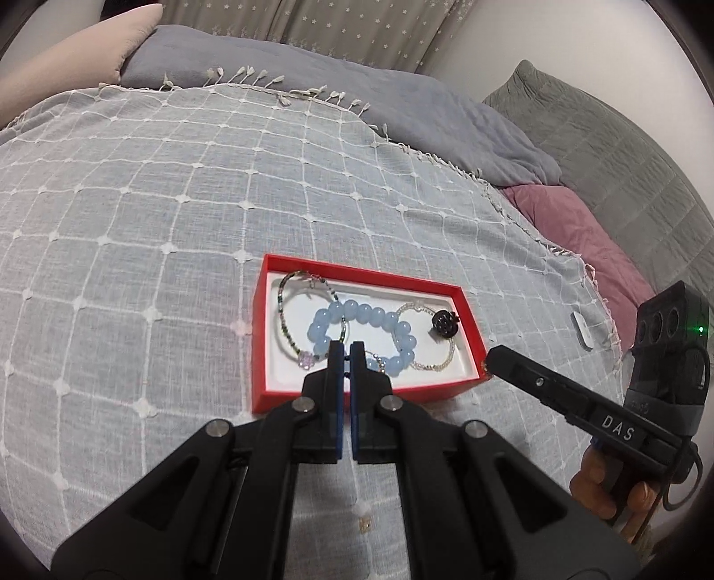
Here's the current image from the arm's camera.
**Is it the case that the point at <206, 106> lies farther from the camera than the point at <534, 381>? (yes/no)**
yes

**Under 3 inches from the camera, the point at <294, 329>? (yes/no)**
no

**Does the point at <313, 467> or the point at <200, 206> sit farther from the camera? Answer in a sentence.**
The point at <200, 206> lies farther out.

